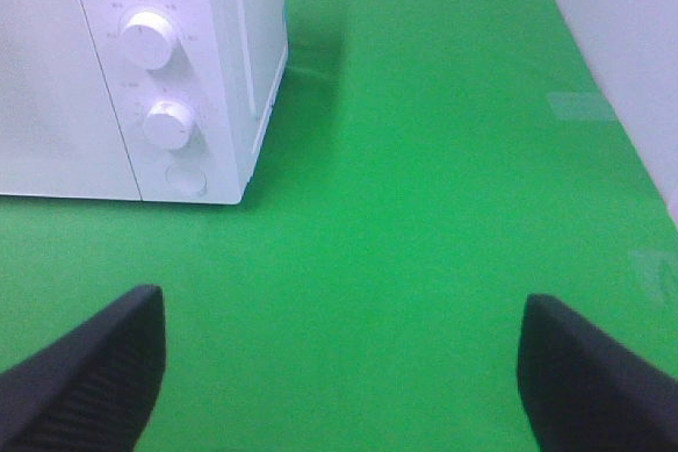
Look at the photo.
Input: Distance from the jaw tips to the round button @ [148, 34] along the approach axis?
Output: 315 mm in the pointing direction.
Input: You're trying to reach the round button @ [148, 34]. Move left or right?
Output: I'd say left.
